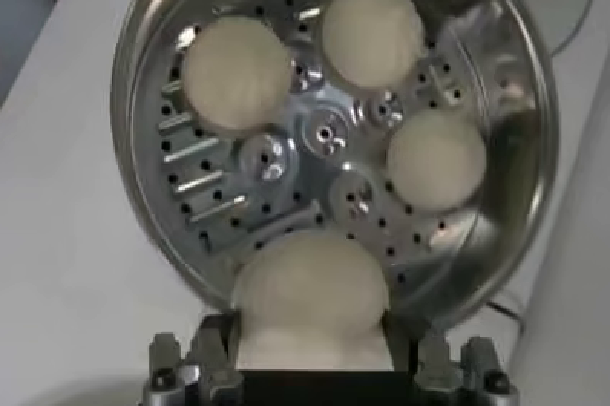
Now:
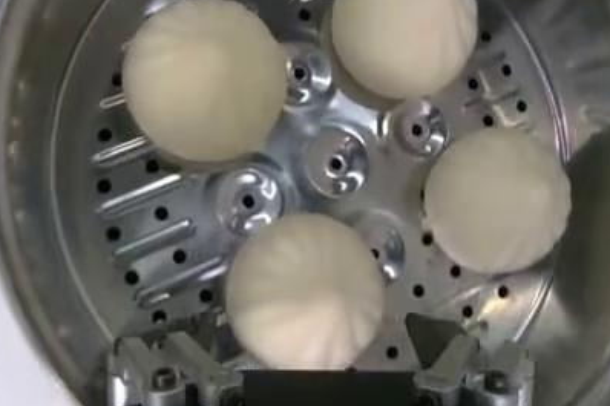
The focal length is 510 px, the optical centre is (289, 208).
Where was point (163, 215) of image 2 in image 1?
[206, 166]
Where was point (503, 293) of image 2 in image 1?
[442, 226]
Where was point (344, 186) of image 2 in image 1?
[331, 148]
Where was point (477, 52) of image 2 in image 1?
[424, 57]
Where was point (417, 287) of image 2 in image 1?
[381, 220]
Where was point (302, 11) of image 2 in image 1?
[301, 25]
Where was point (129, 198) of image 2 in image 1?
[182, 154]
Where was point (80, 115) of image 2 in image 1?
[148, 97]
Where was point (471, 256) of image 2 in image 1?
[419, 201]
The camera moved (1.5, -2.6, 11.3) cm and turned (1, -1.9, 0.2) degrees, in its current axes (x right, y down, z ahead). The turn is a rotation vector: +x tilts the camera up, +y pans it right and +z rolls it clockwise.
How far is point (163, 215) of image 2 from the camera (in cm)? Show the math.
Same point in image 1: (206, 166)
Lens distortion: small
With the camera's turn undone = (206, 166) rotated by (-1, 1.9, -0.2) degrees = (223, 175)
Shift in x = 223 − 163 = 60 px
Pixels from centre = 223 − 289 = -66 px
Depth = (focal length × move right − pixels from centre × move ahead) ÷ shift = (510 × 1.5 − (-66) × 11.3) ÷ 60 = (765 − (-745.8)) ÷ 60 = 1510.8 ÷ 60 = 25.2 cm
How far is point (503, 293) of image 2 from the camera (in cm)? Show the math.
Same point in image 1: (442, 226)
Lens distortion: small
With the camera's turn undone = (442, 226) rotated by (-1, 1.9, -0.2) degrees = (461, 235)
Shift in y = 235 − 293 = -58 px
Pixels from centre = 235 − 208 = 27 px
Depth = (focal length × move down − pixels from centre × move ahead) ÷ shift = (510 × (-2.6) − 27 × 11.3) ÷ (-58) = (-1326 − 305.1) ÷ (-58) = -1631.1 ÷ (-58) = 28.1 cm
